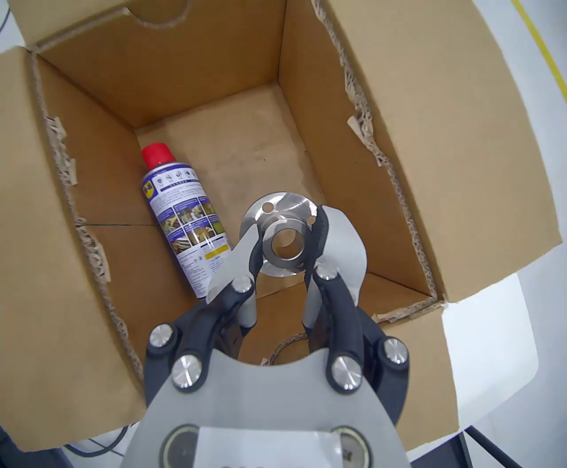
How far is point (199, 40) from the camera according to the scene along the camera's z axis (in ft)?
0.647

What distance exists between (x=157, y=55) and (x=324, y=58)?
0.527 feet

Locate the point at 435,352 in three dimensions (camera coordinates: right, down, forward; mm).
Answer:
(123, 96, 153)

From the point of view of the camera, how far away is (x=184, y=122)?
0.956ft

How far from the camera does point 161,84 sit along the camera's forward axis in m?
0.232

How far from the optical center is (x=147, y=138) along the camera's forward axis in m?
0.289

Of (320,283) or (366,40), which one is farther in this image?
(366,40)

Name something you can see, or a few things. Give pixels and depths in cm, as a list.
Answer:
- round metal flange (277, 220): 12.3 cm
- spray can (183, 217): 23.2 cm
- open cardboard box (399, 146): 14.9 cm

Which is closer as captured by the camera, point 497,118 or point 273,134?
point 497,118

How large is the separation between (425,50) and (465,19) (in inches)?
2.13

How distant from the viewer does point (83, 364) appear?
137 mm

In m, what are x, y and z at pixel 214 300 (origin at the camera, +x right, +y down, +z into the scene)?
(-0.024, 0.029, 0.083)

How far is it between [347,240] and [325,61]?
16.8cm

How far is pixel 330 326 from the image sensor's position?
71 mm

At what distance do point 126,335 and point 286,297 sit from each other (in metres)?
0.174

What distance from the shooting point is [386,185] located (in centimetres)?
16.3

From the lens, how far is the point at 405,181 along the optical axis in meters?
0.151

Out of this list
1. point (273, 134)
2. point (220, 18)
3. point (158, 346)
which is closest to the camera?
point (158, 346)
